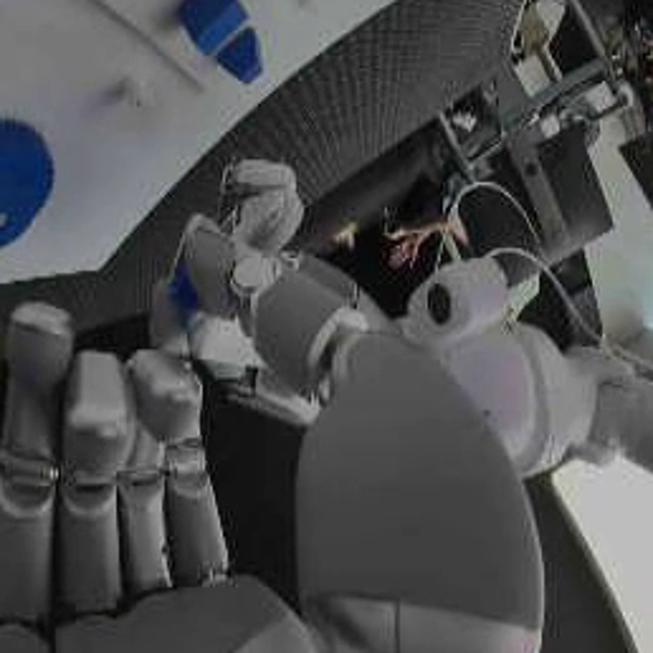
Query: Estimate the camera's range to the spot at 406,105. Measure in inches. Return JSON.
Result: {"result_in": 17.0}
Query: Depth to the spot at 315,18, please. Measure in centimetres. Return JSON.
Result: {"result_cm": 17.6}
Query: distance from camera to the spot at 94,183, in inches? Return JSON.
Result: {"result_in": 6.5}
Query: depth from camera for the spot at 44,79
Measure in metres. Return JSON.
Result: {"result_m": 0.089}
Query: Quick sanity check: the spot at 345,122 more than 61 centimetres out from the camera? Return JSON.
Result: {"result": false}
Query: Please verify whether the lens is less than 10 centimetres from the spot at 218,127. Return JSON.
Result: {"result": false}
